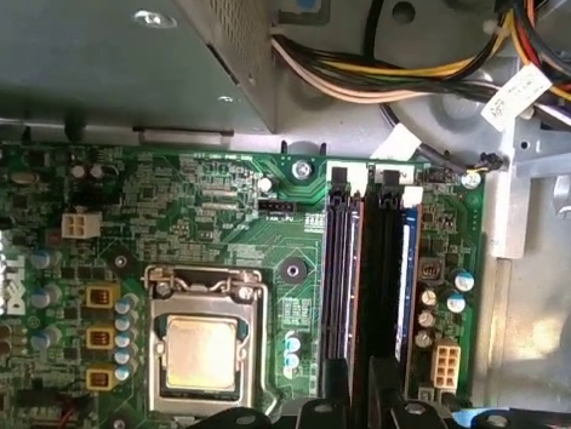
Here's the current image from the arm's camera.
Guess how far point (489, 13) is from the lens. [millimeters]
209 millimeters
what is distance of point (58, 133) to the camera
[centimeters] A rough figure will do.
22 centimeters
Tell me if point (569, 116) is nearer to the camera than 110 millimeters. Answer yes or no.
no
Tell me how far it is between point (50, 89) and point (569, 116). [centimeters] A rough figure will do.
19 centimeters
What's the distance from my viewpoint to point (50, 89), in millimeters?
144 millimeters
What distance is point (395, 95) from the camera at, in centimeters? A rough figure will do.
20 centimeters
